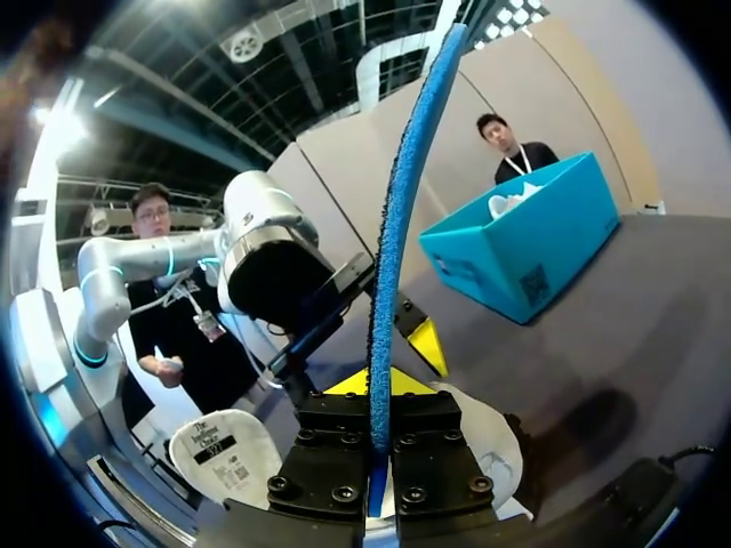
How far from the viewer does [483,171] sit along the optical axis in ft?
5.13

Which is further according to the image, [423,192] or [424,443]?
[423,192]

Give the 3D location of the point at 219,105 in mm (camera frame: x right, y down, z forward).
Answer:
(-3004, -3251, 2784)

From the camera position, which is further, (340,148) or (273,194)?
(340,148)

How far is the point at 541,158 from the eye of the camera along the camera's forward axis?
117.2 centimetres

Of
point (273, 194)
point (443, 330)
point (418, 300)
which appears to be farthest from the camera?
point (418, 300)

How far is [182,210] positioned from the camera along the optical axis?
14.458 ft

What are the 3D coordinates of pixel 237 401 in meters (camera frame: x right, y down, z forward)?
(-0.564, 0.470, 0.727)

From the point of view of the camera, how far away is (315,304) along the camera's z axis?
0.19 metres

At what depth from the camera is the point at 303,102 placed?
407.5cm

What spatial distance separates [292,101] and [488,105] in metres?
4.51

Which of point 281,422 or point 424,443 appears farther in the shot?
point 281,422

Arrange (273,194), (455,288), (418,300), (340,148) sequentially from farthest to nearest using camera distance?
(340,148)
(418,300)
(455,288)
(273,194)

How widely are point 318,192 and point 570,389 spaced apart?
1.67m

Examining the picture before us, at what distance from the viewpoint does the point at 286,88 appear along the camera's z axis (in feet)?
11.20

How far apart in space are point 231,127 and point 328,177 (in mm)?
4162

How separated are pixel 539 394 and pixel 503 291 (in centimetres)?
14.9

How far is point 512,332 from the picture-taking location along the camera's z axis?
27.9 centimetres

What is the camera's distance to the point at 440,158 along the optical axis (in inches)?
63.07

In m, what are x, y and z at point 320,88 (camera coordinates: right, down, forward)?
(-1.355, -4.241, 3.925)

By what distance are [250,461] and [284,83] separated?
544.4cm

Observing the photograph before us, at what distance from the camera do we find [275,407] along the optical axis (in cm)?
49.9

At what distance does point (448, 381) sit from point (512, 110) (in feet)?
6.46
